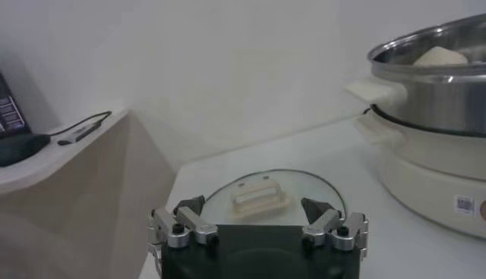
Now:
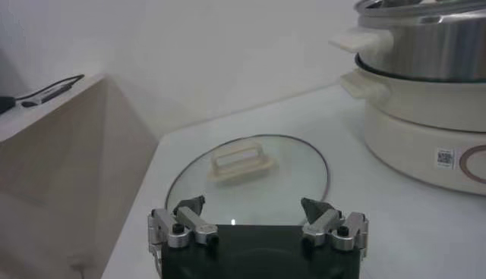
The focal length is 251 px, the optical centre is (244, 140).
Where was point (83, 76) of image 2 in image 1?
[110, 113]
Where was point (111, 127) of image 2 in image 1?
[132, 159]
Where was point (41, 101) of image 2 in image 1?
[75, 140]
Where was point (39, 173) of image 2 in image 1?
[62, 201]
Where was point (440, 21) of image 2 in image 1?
[449, 81]
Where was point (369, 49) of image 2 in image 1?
[384, 101]
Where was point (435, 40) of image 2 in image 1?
[447, 97]
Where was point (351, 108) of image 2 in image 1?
[366, 144]
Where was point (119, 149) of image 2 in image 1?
[138, 179]
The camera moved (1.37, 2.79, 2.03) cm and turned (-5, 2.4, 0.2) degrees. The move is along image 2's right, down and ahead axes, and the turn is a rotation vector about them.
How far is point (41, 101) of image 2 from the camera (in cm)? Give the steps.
In image 1: (75, 140)
Lens distortion: small
Corrected for the turn = (75, 140) rotated by (5, -2.4, -0.2) degrees = (59, 118)
Parallax in x = 59 - 41 = 18 px
Pixels from centre = 59 - 244 = -185 px
Depth = (focal length × move right - pixels from centre × move ahead) / parallax = (251 × 1.37 - (-185) × 2.03) / 18 = (343.87 - (-375.55)) / 18 = 719.42 / 18 = 40.0 cm
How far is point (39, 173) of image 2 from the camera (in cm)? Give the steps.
In image 1: (62, 201)
Lens distortion: small
Corrected for the turn = (62, 201) rotated by (5, -2.4, -0.2) degrees = (49, 180)
Parallax in x = 49 - 39 = 10 px
Pixels from centre = 49 - 244 = -195 px
Depth = (focal length × move right - pixels from centre × move ahead) / parallax = (251 × 1.37 - (-195) × 2.03) / 10 = (343.87 - (-395.85)) / 10 = 739.72 / 10 = 74.0 cm
